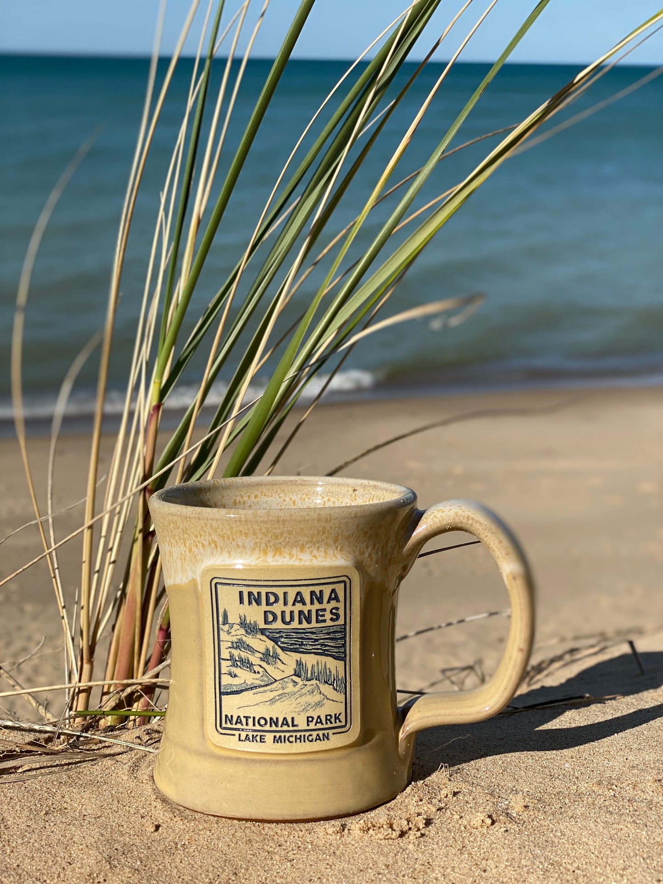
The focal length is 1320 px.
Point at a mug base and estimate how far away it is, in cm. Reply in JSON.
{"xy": [283, 782], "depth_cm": 46.2}
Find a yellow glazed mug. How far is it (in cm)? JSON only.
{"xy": [306, 641], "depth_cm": 45.9}
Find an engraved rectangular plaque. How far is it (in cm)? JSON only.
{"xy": [280, 658], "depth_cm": 45.9}
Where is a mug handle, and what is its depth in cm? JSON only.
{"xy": [517, 629], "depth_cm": 45.3}
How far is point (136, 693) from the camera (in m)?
0.57
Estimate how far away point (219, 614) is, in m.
0.46
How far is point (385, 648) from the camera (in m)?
0.48
